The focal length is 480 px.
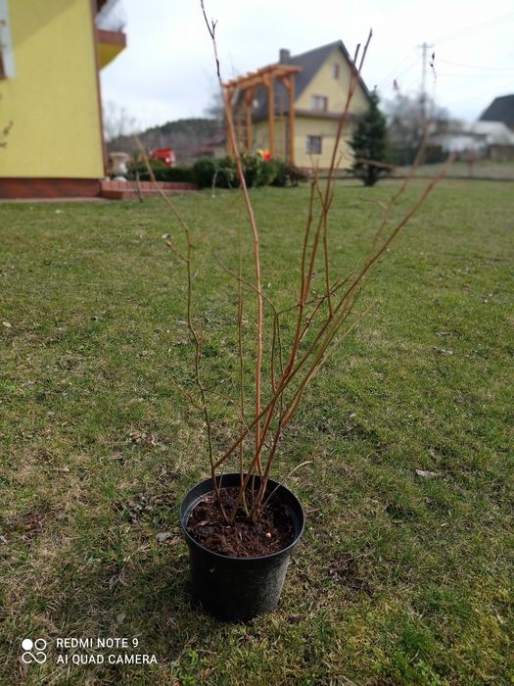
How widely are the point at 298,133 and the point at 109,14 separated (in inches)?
728

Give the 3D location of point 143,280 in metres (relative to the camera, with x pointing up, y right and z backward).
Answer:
(0.62, -1.13, -4.73)

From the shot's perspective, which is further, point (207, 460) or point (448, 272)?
point (448, 272)

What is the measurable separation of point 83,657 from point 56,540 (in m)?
0.55

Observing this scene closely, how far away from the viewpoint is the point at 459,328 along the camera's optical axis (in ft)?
13.8

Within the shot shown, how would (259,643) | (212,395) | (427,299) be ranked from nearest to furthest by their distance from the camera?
(259,643)
(212,395)
(427,299)

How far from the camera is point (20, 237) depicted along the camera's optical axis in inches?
219

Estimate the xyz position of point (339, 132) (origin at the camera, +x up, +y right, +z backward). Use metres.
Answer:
(0.53, 0.21, -1.21)

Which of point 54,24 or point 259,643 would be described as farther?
point 54,24

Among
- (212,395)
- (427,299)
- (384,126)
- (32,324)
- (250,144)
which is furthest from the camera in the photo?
(384,126)

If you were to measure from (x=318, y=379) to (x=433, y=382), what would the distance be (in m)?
0.83

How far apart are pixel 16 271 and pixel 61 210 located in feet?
10.4

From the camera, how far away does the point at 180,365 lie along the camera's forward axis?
341cm

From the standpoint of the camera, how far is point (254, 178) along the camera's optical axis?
36.9 feet

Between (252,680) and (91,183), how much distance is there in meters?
9.01

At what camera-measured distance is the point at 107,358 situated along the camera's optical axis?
3.41 m

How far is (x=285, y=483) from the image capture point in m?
2.48

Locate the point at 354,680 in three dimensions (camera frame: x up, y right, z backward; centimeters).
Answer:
(-115, 33, -162)

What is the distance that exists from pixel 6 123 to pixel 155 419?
24.1ft

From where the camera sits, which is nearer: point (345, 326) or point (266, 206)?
point (345, 326)

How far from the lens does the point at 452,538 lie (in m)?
2.19

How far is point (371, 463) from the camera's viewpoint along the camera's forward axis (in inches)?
104

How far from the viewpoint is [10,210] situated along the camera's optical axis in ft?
23.3
